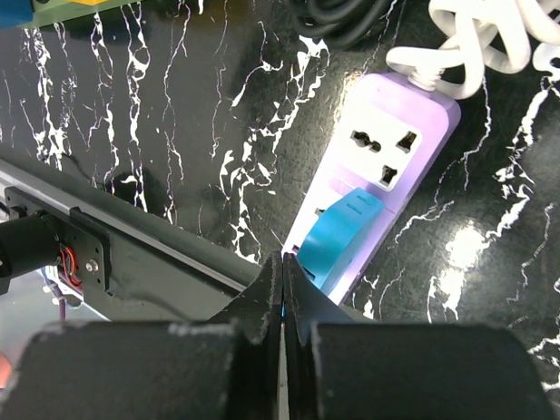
distance camera to the surface at (449, 213) - 8.0 inches.
camera depth of the surface at (491, 36) - 6.2 inches.
the surface at (388, 297) depth estimate - 9.3 inches.
greater camera distance (the surface at (451, 175), the surface at (321, 112)) - The surface at (321, 112).
3D dist the surface at (555, 360) to the surface at (388, 297) - 3.8 inches.
far object the surface at (214, 24) vs the surface at (555, 360) - The surface at (214, 24).
the surface at (451, 175) / the surface at (449, 213) distance - 0.9 inches.
straight-line distance the surface at (214, 24) to the surface at (491, 36) - 7.0 inches.
